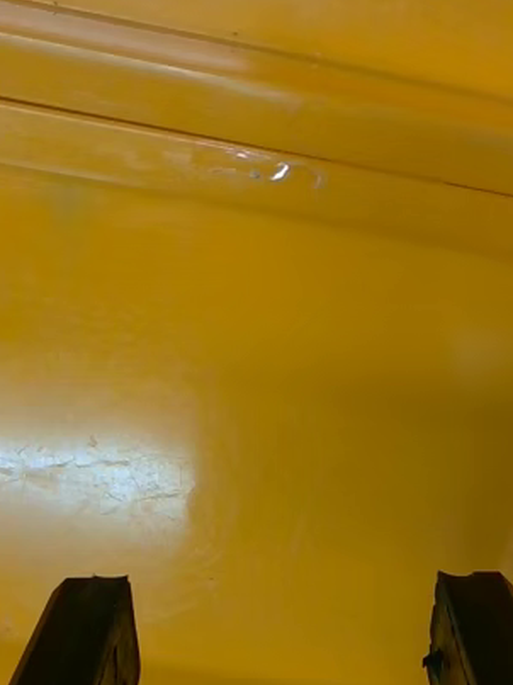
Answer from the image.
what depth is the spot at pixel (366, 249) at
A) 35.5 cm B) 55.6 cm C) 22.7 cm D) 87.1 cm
C)
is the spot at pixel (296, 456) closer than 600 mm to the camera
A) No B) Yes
B)
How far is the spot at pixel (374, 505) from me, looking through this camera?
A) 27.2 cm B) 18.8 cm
A)
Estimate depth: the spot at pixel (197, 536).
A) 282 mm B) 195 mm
A)
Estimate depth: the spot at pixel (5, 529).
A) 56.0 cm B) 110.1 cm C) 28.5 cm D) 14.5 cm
C)
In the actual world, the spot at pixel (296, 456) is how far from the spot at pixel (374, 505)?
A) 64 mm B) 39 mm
B)
